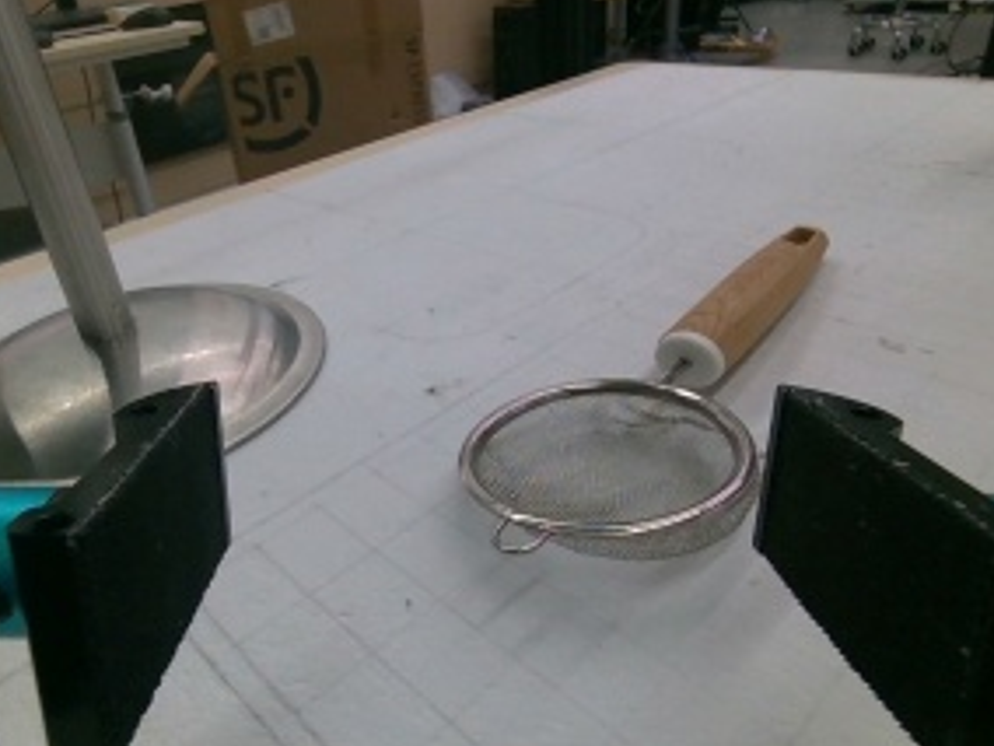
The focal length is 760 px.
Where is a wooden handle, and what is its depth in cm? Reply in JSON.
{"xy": [733, 316], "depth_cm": 22.9}
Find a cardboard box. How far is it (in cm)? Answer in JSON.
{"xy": [320, 40], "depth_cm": 182.0}
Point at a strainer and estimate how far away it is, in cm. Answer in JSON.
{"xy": [607, 467], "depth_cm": 20.5}
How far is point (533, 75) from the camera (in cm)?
305.1
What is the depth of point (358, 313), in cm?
30.1
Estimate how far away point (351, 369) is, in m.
0.264
